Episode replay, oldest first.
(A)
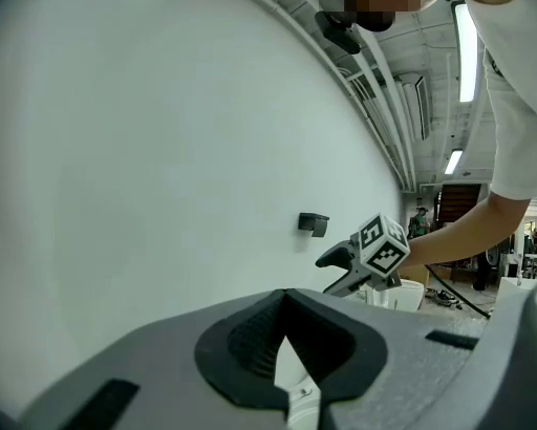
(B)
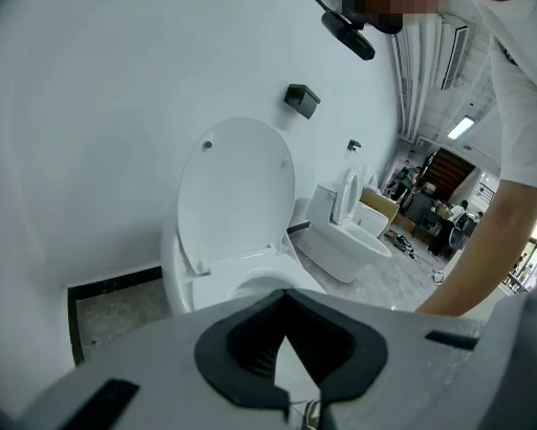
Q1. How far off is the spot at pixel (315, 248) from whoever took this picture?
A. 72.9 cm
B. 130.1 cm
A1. B. 130.1 cm

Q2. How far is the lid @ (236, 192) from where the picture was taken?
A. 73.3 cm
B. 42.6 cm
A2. B. 42.6 cm

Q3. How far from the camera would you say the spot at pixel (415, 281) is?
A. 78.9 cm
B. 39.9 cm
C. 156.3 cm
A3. C. 156.3 cm

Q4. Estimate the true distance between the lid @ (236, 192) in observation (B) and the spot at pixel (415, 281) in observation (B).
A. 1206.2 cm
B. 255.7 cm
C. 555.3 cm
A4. B. 255.7 cm

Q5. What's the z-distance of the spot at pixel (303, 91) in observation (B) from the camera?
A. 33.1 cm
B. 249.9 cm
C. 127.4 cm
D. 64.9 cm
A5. D. 64.9 cm

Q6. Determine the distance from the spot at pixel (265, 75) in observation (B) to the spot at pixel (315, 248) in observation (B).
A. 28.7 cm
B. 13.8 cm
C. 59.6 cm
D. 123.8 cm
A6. D. 123.8 cm

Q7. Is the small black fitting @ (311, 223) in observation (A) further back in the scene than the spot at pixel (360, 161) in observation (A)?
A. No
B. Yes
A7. A. No

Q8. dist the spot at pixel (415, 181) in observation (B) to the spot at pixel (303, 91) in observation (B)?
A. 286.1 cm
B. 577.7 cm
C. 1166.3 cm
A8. B. 577.7 cm

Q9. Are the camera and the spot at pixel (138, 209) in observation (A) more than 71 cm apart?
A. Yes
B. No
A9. B. No

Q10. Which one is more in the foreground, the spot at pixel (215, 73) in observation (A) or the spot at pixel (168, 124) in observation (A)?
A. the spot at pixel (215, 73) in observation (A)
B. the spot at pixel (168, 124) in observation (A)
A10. B. the spot at pixel (168, 124) in observation (A)

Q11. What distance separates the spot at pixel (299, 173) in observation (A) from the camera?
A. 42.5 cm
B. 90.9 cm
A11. B. 90.9 cm

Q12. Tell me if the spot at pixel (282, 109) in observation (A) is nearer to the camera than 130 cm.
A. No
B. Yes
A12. B. Yes

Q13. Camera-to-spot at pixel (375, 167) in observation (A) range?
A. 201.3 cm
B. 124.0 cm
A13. A. 201.3 cm

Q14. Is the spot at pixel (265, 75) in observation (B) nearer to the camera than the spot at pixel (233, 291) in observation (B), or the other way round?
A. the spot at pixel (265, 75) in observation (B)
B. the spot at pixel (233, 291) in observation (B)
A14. B. the spot at pixel (233, 291) in observation (B)

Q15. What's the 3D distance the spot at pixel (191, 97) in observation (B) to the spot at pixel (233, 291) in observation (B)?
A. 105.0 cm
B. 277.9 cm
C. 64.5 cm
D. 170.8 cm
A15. C. 64.5 cm

